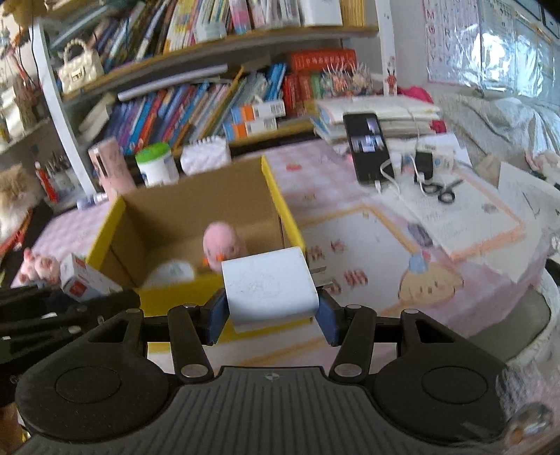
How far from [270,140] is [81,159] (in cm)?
55.8

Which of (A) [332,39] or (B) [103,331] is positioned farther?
(A) [332,39]

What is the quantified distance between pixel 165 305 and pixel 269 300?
5.43 inches

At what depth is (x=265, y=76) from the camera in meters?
0.67

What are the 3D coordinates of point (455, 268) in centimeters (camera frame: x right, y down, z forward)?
(26.2, 5.1, 29.9)

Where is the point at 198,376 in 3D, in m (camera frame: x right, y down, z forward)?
(-0.017, 0.034, 0.054)

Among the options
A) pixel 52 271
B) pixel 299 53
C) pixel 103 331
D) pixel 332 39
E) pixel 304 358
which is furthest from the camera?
pixel 332 39

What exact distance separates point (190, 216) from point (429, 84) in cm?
124.1

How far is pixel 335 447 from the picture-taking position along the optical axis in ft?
0.11

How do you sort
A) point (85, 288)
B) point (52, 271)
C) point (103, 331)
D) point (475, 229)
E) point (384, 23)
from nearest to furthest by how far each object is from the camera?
point (103, 331), point (85, 288), point (475, 229), point (52, 271), point (384, 23)

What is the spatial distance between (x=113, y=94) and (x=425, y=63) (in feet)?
4.17

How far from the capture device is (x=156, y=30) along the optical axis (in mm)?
505

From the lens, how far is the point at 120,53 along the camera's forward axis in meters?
0.49

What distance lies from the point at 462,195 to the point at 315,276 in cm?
33.3

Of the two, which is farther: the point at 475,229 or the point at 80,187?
the point at 80,187

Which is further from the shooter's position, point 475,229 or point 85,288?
point 475,229

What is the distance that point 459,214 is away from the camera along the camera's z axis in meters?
0.36

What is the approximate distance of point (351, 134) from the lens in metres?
0.49

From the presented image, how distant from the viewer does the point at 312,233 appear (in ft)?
1.34

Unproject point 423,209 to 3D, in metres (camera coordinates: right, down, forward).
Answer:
(0.261, -0.040, 0.390)

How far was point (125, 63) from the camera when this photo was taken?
527 mm

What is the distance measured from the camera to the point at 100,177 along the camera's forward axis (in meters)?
0.56

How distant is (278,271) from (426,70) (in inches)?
51.69
